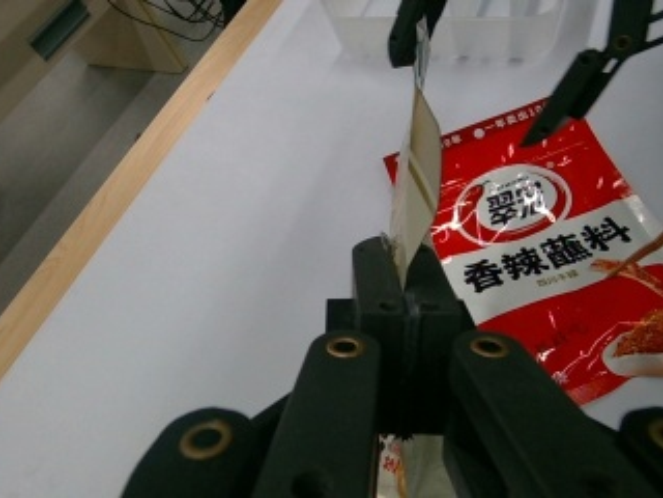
Which has the larger depth value, point (637,360) or point (42,19)?
Farther: point (42,19)
point (477,181) or point (539,335) nearer to camera
Point (539,335), by the look of it.
Tell me the distance from the camera to point (119,337). Answer in inches.
Looks like 15.1 in.
I'd like the distance from the camera to point (208,38). Answer in inches.
Point (208,38) sits about 66.9 in away.
Next, the distance between point (637,360) and point (539,335). Answer in inches.
Close to 2.1 in.
